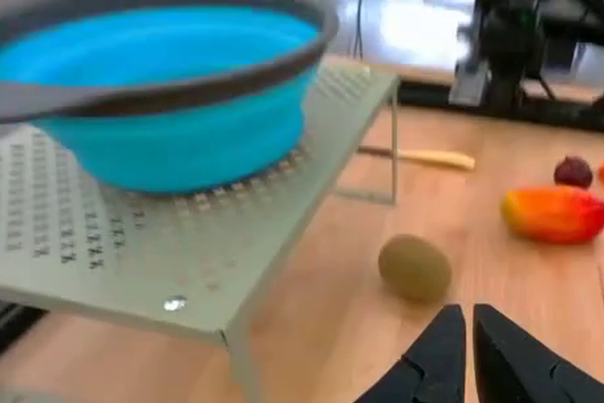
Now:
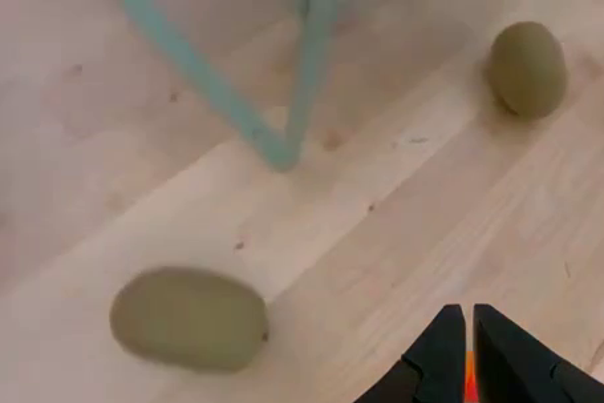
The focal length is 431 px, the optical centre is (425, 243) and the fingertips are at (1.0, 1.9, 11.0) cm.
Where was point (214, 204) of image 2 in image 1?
out of view
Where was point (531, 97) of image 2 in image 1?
[428, 282]
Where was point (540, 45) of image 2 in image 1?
[410, 247]
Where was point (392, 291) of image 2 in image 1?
out of view
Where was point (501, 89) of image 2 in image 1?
[404, 290]
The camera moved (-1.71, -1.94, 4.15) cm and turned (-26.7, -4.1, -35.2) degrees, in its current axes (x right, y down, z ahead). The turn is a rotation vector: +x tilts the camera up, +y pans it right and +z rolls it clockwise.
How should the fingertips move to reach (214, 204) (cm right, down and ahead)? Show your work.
Same point in image 1: out of view, so can't triangulate
Estimated depth ≈ 25.2 cm
Right of the camera = (x − centre x) × depth ÷ focal length = (214 − 425) × 25.2 ÷ 431 = -12.3 cm
Down from the camera = (y − centre y) × depth ÷ focal length = (204 − 243) × 25.2 ÷ 431 = -2.3 cm
Offset = (right, down, depth) − fingertips = (-12.3, -2.3, 25.2) − (1.0, 1.9, 11.0) = (-13.3, -4.2, 14.2) cm
If I closed now, would that point be between the fingertips? no
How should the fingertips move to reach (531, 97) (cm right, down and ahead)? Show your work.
Same point in image 1: (428, 282)
Lens distortion: small
Without the rotation = (428, 282) rotated by (26.7, 4.1, 35.2) degrees = (498, 90)
Disparity in x = 498 − 531 = -33 px
Pixels from centre = 498 − 425 = 73 px
Depth = (focal length × move right − pixels from centre × move ahead) ÷ disparity = (431 × (-1.71) − 73 × 4.15) ÷ (-33) = (-737.01 − 302.95) ÷ (-33) = -1039.96 ÷ (-33) = 31.5 cm
Right of the camera = (x − centre x) × depth ÷ focal length = (531 − 425) × 31.5 ÷ 431 = 7.7 cm
Down from the camera = (y − centre y) × depth ÷ focal length = (97 − 243) × 31.5 ÷ 431 = -10.7 cm
Offset = (right, down, depth) − fingertips = (7.7, -10.7, 31.5) − (1.0, 1.9, 11.0) = (6.7, -12.6, 20.5) cm
If I closed now, would that point be between the fingertips? no
